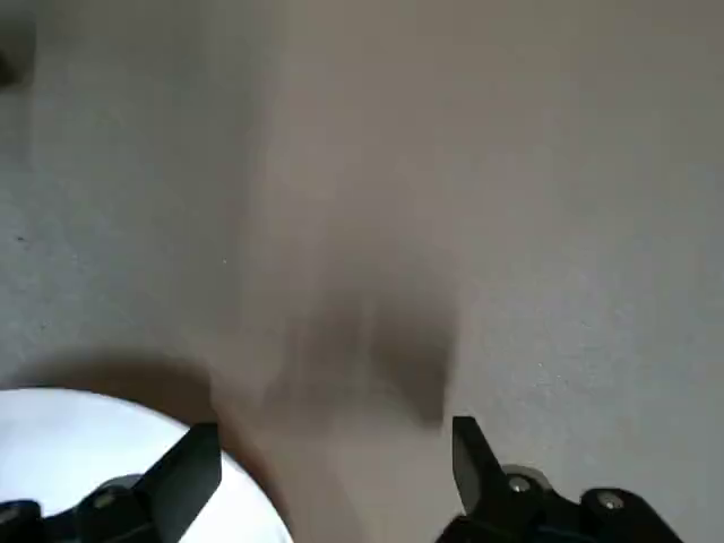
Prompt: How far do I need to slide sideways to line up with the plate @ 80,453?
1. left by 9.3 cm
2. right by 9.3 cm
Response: 1. left by 9.3 cm

